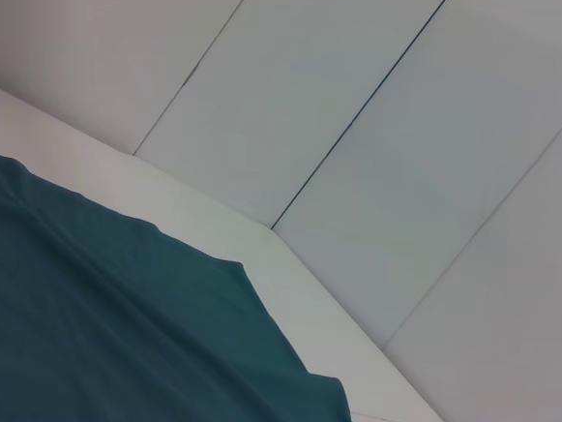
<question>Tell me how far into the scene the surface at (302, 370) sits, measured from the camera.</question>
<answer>I'd say 68 centimeters.</answer>
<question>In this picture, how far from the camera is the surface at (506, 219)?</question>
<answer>Approximately 96 centimeters.</answer>
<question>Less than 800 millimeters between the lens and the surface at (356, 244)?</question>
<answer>No</answer>
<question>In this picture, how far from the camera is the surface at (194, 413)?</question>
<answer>The depth is 45 centimeters.</answer>
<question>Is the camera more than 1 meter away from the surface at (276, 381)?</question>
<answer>No</answer>
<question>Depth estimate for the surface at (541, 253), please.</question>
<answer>Maybe 91 centimeters.</answer>
